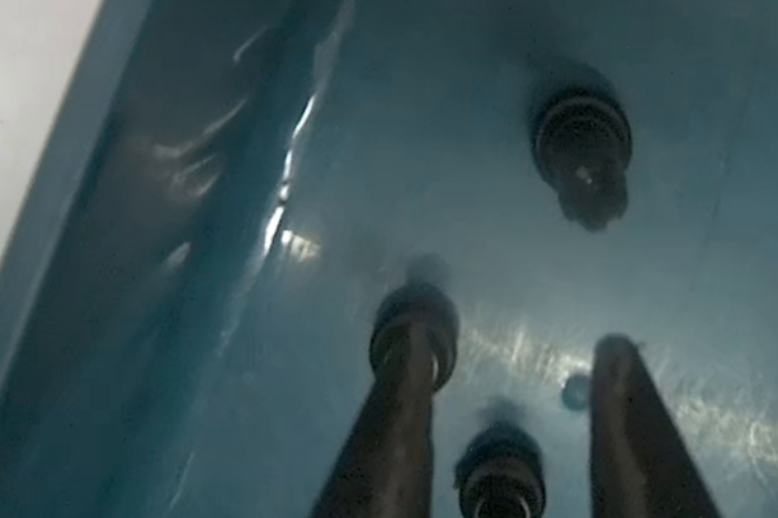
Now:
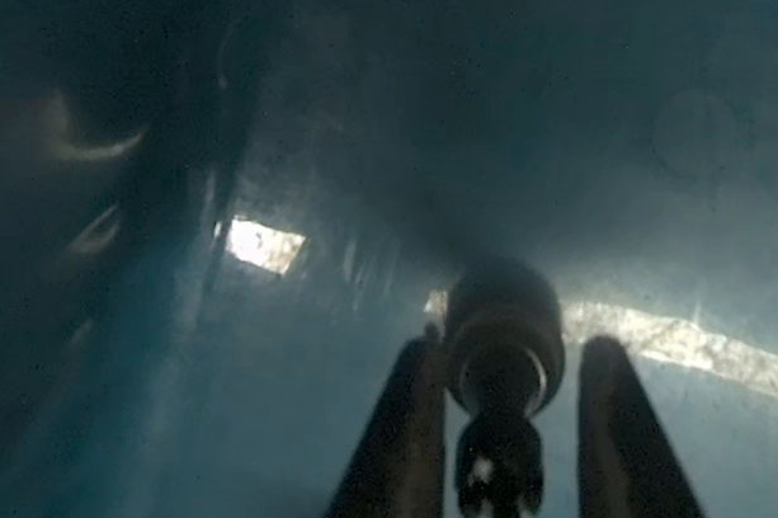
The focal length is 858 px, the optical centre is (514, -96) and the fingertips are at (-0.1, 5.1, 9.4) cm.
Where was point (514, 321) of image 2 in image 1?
[590, 106]
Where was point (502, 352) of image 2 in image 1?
[582, 123]
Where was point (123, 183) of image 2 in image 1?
[284, 9]
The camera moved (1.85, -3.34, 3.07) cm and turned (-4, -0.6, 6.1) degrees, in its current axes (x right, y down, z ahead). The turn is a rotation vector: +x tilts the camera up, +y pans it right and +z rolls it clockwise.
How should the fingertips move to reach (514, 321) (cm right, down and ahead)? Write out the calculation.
In image 1: (590, 106)
Lens distortion: small
Corrected for the turn = (590, 106) rotated by (4, 0.6, -6.1) degrees = (616, 34)
Disparity in y = 34 - 321 = -287 px
Pixels from centre = 34 - (-96) = 130 px
Depth = (focal length * move down - pixels from centre * move ahead) / disparity = (858 * (-3.34) - 130 * 3.07) / (-287) = (-2865.72 - 399.1) / (-287) = -3264.82 / (-287) = 11.4 cm
Right of the camera: about 0.0 cm
Down from the camera: about 5.2 cm
Offset = (right, down, depth) - fingertips = (0.0, 5.2, 11.4) - (-0.1, 5.1, 9.4) = (0.1, 0.1, 2.0) cm
Between the fingers? no
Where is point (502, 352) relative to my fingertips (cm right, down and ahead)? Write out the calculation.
In image 1: (582, 123)
Lens distortion: small
Corrected for the turn = (582, 123) rotated by (4, 0.6, -6.1) degrees = (609, 52)
Disparity in y = 52 - 352 = -300 px
Pixels from centre = 52 - (-96) = 148 px
Depth = (focal length * move down - pixels from centre * move ahead) / disparity = (858 * (-3.34) - 148 * 3.07) / (-300) = (-2865.72 - 454.36) / (-300) = -3320.08 / (-300) = 11.1 cm
Right of the camera: about -0.2 cm
Down from the camera: about 5.4 cm
Offset = (right, down, depth) - fingertips = (-0.2, 5.4, 11.1) - (-0.1, 5.1, 9.4) = (-0.1, 0.3, 1.7) cm
Between the fingers? maybe
